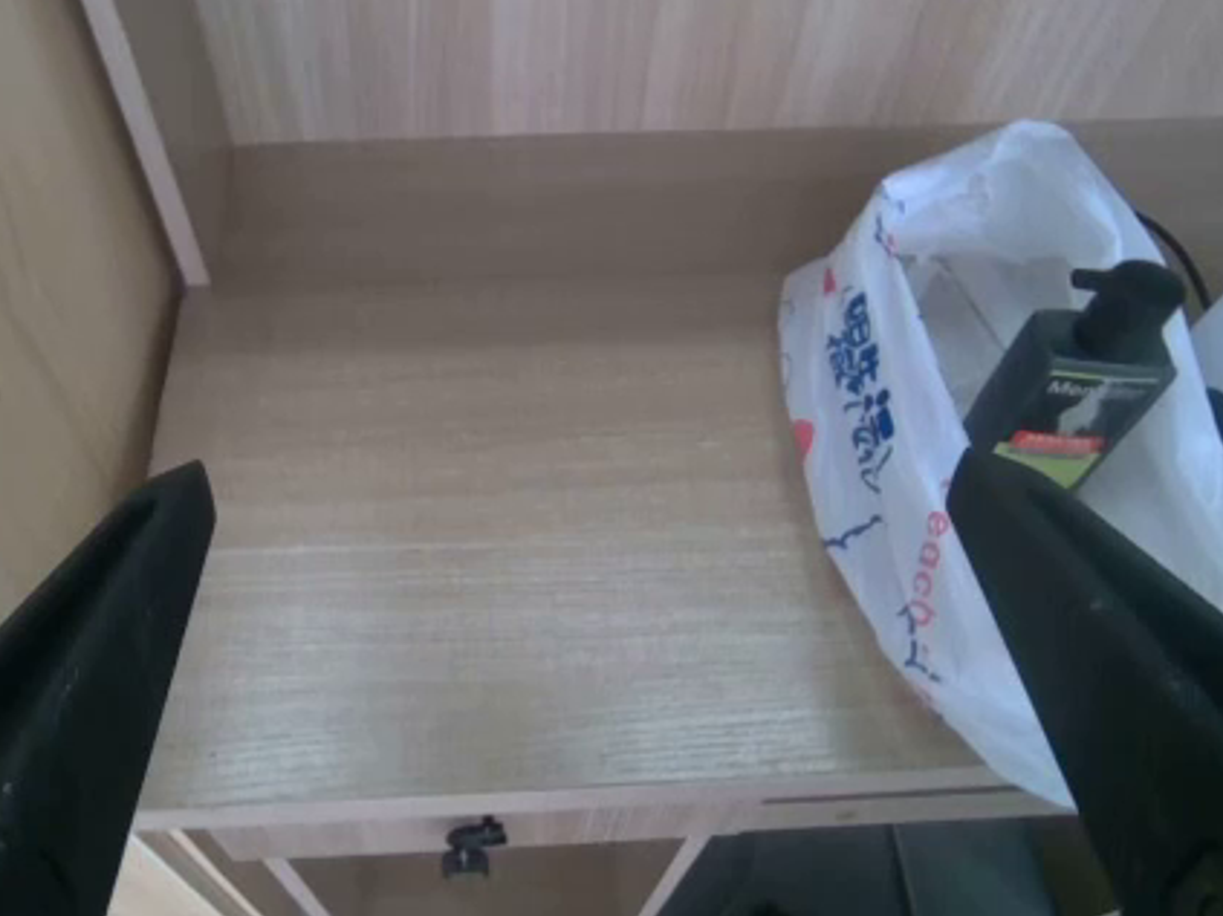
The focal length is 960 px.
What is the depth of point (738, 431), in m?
0.534
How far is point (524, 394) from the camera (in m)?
0.547
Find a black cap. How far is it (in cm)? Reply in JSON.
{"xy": [1134, 290], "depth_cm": 40.9}
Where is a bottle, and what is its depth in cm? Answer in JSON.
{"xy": [1082, 377], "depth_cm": 43.8}
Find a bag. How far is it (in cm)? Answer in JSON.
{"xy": [903, 313], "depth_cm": 45.1}
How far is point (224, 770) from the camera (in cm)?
42.6
